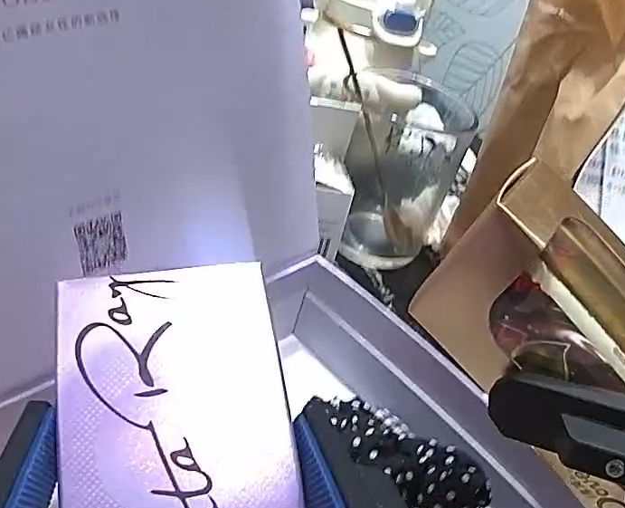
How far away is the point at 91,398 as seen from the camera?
0.341ft

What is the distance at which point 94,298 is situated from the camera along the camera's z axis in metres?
0.117

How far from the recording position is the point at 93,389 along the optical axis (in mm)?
105

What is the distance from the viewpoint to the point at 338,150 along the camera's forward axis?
321 millimetres

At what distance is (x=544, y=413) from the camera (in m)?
0.125

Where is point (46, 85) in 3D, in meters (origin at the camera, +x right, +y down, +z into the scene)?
(-0.080, -0.054, 0.153)

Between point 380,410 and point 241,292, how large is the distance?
166 mm

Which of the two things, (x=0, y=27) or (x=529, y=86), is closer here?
(x=0, y=27)

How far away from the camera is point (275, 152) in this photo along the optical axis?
23.2cm

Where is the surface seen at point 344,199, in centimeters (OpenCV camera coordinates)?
(1.8, -3.0, 30.5)

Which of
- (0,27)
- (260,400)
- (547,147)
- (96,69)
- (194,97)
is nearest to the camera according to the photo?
(260,400)

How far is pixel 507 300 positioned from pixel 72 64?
0.472 ft

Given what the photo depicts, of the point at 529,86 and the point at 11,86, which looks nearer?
the point at 11,86

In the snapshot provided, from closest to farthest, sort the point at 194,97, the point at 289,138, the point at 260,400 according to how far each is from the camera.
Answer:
the point at 260,400 → the point at 194,97 → the point at 289,138

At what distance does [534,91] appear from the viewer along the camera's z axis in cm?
27.1

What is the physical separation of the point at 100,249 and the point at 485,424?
6.89 inches

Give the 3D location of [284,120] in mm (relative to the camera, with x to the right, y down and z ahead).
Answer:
(-11, -56, 232)

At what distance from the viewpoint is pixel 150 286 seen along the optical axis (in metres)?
0.122

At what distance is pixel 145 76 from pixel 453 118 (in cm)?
24.8

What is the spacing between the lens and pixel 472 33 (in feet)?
2.150

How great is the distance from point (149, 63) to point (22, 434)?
0.438ft

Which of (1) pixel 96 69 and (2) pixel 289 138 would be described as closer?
(1) pixel 96 69

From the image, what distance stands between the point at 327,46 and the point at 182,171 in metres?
0.227
